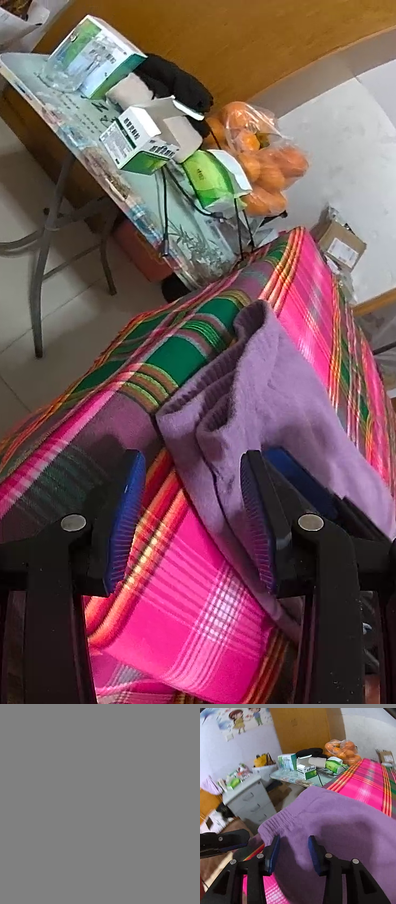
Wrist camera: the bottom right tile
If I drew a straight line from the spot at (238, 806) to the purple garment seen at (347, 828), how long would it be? It's about 82.4cm.
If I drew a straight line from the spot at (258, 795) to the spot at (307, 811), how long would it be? It's about 77.6cm.
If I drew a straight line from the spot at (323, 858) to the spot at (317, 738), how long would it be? It's about 105.1cm.
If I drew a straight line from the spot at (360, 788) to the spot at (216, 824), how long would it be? It's about 94.3cm.
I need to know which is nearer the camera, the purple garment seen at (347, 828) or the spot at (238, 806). The purple garment seen at (347, 828) is in front.
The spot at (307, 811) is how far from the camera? Roughly 14.4cm.
